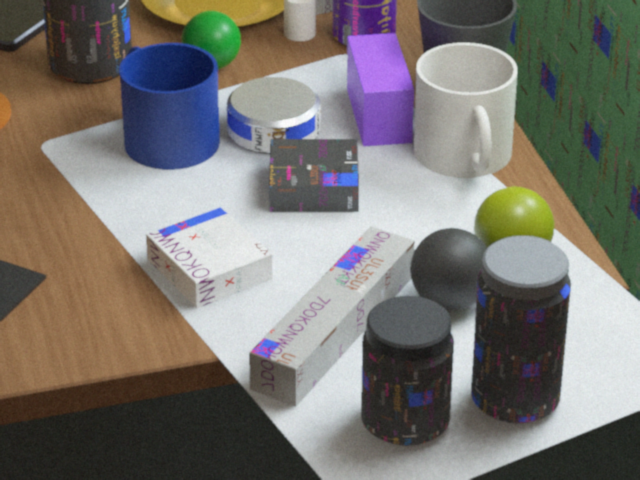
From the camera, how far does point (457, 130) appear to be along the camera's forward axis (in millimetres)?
1754

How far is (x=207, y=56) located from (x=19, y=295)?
302 millimetres

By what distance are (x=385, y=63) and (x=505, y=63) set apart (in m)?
0.114

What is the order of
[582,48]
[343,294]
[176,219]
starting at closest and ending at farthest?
1. [343,294]
2. [176,219]
3. [582,48]

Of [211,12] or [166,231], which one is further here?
[211,12]

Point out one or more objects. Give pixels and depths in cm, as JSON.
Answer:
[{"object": "mug", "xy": [461, 118], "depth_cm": 174.6}]

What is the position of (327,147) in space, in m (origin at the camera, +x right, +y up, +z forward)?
(0.007, 0.081, 1.771)

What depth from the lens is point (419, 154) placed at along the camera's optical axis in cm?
179.8

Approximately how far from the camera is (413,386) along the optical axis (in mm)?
1452

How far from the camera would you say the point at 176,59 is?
5.976 ft

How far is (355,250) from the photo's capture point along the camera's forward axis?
1628mm

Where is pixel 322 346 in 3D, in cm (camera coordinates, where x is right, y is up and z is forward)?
(0.2, -8.1, 153.7)

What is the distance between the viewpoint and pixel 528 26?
8.794ft

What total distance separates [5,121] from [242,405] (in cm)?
72.6

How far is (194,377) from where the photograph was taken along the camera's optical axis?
158.0cm

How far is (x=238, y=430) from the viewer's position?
2439 millimetres

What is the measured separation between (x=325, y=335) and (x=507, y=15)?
1.512 feet
